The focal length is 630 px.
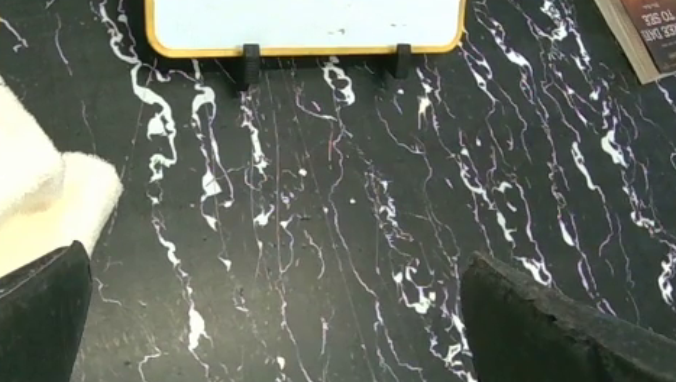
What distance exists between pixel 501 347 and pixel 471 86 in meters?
0.53

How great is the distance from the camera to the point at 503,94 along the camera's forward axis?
64.6 cm

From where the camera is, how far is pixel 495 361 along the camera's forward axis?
0.414 ft

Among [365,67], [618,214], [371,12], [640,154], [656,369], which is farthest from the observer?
[640,154]

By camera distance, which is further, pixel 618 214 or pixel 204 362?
pixel 618 214

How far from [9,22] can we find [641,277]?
0.62 metres

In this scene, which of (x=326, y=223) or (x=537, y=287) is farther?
(x=326, y=223)

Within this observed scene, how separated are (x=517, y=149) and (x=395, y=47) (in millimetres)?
164

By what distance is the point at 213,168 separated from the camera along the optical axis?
48.5cm

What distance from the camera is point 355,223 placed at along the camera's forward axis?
1.723ft

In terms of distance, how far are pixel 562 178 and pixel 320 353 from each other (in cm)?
31.8

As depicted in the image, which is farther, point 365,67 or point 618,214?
point 618,214

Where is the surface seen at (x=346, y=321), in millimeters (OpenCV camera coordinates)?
(6, 102, 494)

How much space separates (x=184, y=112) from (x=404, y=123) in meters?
0.20

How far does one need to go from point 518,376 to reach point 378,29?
1.550 feet

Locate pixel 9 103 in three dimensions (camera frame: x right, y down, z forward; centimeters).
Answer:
(-20.9, -5.6, 37.9)

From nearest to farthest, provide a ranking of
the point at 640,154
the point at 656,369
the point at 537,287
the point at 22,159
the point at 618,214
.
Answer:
the point at 656,369 < the point at 537,287 < the point at 22,159 < the point at 618,214 < the point at 640,154

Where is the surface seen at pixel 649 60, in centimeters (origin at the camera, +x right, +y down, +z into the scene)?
(35.0, -14.8, 73.5)

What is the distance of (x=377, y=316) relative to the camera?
507 mm

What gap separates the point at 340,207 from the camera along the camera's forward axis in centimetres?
52.4

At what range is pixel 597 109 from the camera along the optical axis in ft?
2.29

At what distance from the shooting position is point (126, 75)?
1.569ft

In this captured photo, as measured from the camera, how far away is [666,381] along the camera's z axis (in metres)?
0.07
